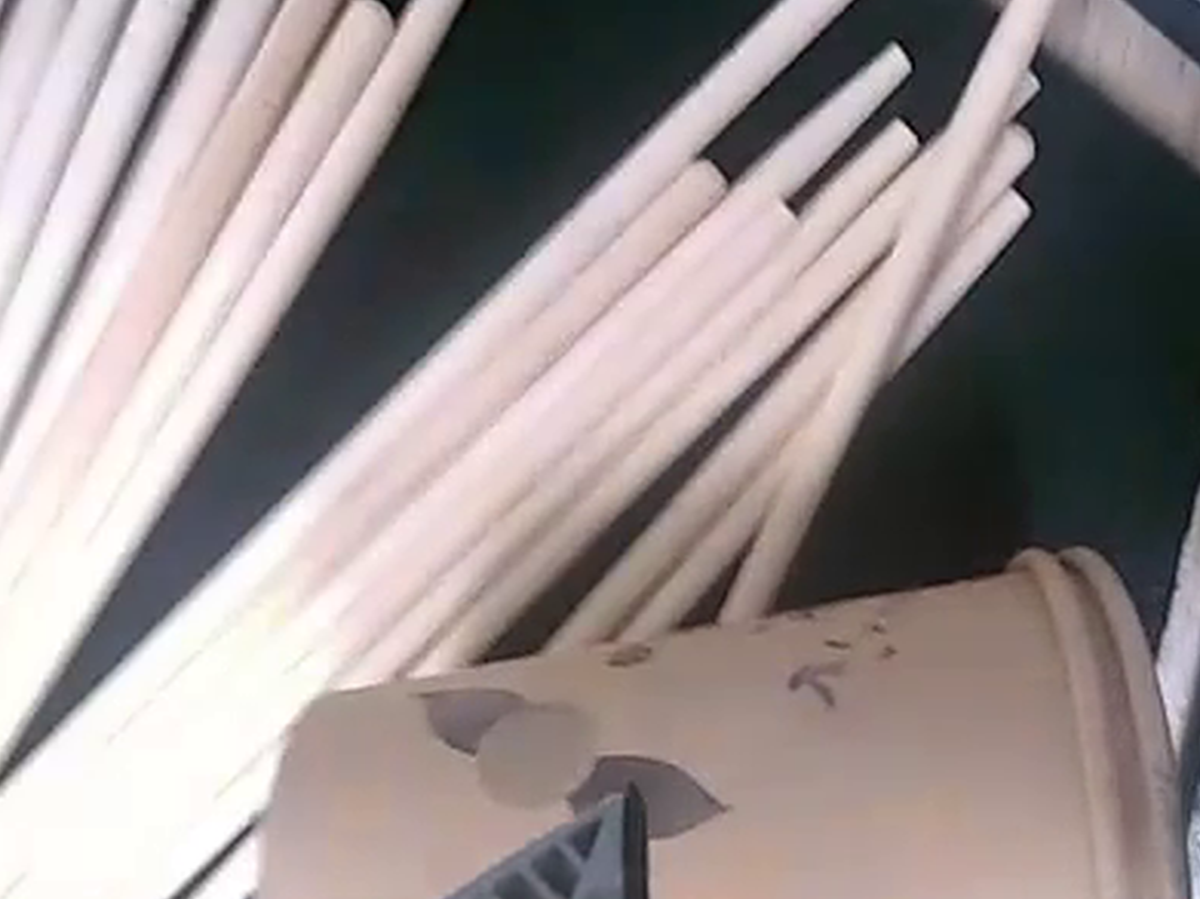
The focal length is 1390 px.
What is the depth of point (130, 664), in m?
0.205
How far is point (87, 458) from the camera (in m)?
0.196
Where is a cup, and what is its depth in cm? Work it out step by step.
Location: (820, 869)
Endpoints: (259, 866), (1180, 866)
Apparent size = 1180 - 259 = 921 px
Physical size: about 9.7 cm
Distance = focal length * physical size / apparent size = 1390 * 9.7 / 921 = 14.6 cm
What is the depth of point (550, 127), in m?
0.185
